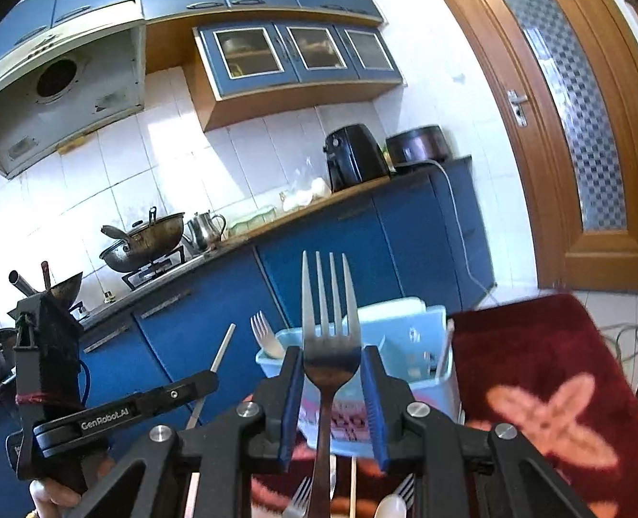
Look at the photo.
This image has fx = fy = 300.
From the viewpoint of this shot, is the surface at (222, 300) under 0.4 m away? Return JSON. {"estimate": false}
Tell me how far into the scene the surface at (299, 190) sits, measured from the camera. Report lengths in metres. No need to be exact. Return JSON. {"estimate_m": 1.21}
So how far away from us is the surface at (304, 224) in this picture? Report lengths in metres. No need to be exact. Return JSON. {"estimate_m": 0.89}
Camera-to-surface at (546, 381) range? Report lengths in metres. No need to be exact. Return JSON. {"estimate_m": 0.24}
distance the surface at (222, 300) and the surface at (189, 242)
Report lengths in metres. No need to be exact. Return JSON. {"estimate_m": 0.50}
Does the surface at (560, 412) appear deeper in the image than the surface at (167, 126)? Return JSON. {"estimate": false}
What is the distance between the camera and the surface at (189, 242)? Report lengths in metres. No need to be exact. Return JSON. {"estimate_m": 1.14}
